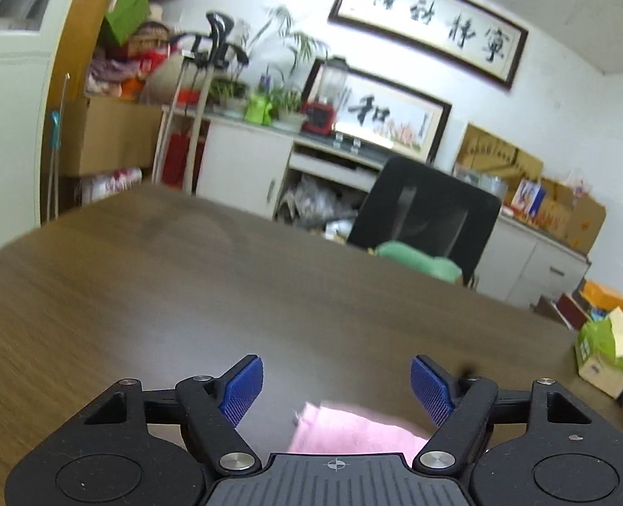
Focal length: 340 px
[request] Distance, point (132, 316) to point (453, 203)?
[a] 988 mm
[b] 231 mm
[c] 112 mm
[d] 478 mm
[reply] [a]
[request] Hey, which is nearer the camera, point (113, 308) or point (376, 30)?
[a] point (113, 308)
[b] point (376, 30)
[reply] [a]
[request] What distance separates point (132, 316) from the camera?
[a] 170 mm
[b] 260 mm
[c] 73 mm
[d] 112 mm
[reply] [b]
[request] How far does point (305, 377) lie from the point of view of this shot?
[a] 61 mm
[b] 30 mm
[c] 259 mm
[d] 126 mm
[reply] [c]
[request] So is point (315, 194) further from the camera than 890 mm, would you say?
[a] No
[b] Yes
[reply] [b]
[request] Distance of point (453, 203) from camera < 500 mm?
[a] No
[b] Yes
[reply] [a]
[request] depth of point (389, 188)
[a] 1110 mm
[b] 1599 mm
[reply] [a]
